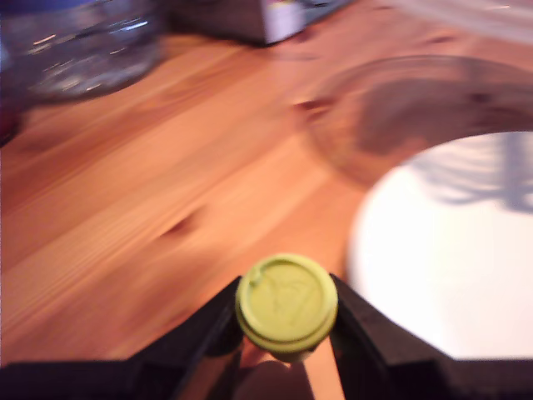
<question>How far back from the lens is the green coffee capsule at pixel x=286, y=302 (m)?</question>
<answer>0.109 meters</answer>
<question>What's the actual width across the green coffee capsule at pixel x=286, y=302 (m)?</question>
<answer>0.030 meters</answer>
